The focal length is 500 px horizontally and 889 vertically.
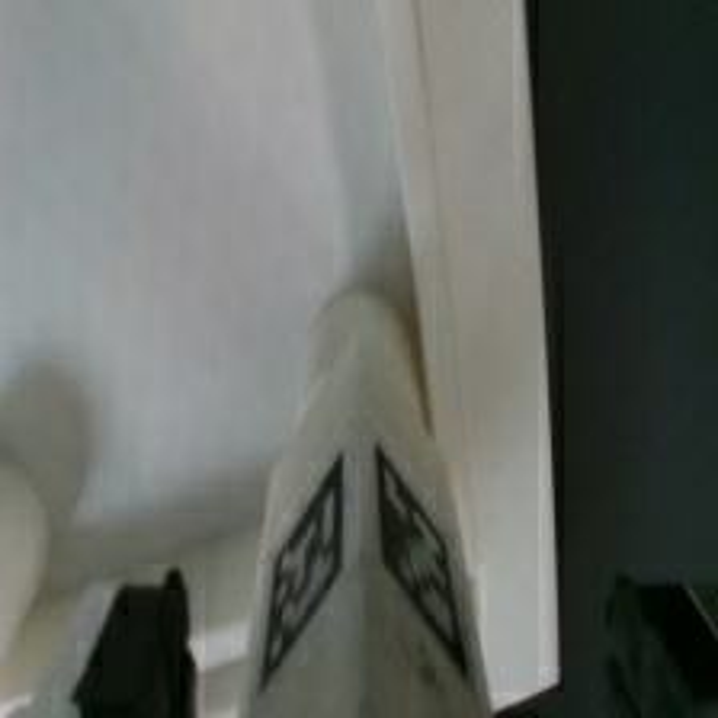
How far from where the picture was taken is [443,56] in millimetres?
98

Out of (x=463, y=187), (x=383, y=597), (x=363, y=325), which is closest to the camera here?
(x=383, y=597)

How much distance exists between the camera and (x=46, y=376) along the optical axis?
0.451ft

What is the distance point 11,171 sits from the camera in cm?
12.4

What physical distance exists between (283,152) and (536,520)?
8.1 cm

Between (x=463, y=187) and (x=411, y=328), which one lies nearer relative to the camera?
(x=463, y=187)

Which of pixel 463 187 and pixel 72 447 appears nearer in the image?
pixel 463 187

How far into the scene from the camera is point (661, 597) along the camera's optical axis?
79mm

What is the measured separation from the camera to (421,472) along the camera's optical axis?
102 mm

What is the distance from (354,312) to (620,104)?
0.072 metres

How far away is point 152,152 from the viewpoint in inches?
4.88

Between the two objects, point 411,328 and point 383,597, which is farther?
point 411,328

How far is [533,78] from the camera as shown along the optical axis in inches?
4.83

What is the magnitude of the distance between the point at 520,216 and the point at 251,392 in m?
0.076

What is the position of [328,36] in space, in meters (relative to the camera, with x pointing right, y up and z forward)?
(-0.008, 0.042, 0.119)

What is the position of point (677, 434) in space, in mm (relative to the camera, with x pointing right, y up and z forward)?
(91, -13, 148)

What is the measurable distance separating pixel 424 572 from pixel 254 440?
0.073 meters

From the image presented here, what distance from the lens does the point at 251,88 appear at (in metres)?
0.121

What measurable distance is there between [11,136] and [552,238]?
0.445 feet

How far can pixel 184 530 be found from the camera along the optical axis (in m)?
0.150

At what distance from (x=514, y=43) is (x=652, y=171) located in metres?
0.055

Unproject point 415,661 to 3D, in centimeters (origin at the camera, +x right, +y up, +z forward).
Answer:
(0.7, -2.4, 7.0)

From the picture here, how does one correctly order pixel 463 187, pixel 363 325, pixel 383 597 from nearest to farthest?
pixel 383 597, pixel 463 187, pixel 363 325
